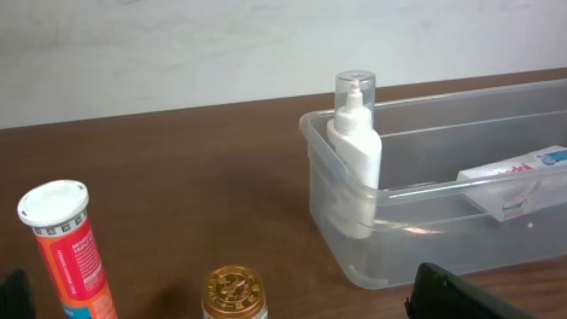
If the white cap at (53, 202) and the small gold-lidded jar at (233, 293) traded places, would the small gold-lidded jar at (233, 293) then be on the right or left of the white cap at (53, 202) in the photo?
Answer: Left
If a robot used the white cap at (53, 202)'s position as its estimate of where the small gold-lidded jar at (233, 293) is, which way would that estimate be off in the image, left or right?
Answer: Left
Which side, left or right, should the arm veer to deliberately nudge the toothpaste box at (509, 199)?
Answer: Right
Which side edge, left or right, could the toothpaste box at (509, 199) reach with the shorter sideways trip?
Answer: Right
